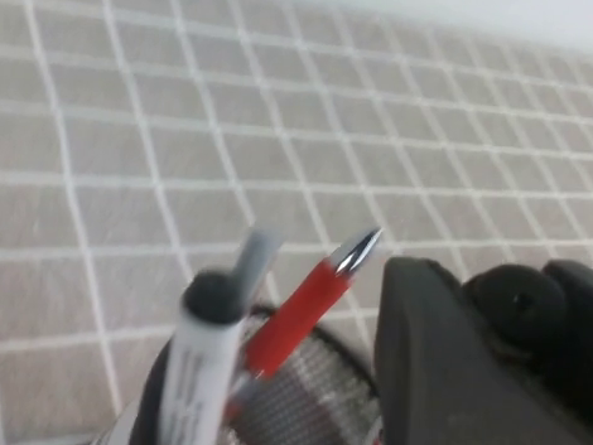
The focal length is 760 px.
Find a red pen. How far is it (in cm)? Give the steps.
Position in the image: (307, 301)
Edge pixels: (282, 305), (311, 329)
Apparent span = sqrt((311 - 282)^2 + (329 - 305)^2) = 38 px
True span: about 1.1 cm
Depth = focal length * true span / apparent span = 760 * 1.1 / 38 = 22.0 cm
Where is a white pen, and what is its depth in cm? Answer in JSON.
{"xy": [197, 375], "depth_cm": 18.6}
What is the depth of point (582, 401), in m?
0.101
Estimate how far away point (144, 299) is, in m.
0.344
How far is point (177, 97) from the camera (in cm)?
43.1
